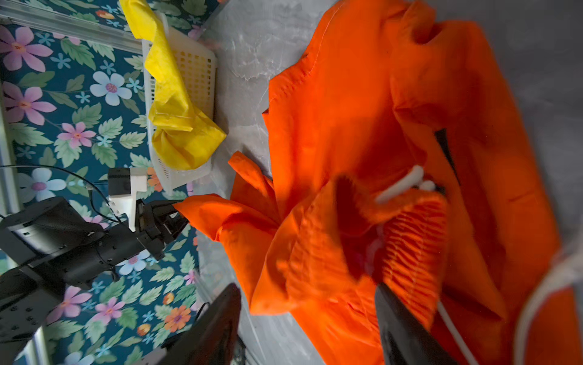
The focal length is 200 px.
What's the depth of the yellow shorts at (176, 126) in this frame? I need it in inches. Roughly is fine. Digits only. 15
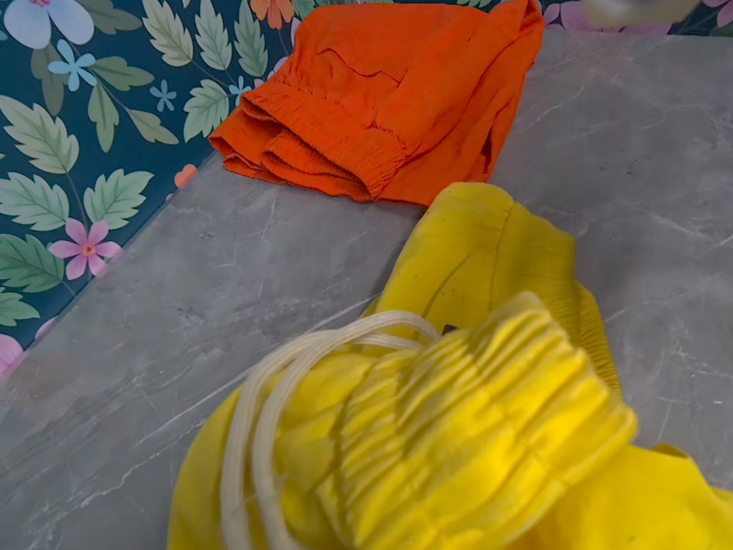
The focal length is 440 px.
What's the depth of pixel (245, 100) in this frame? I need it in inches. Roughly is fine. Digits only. 20
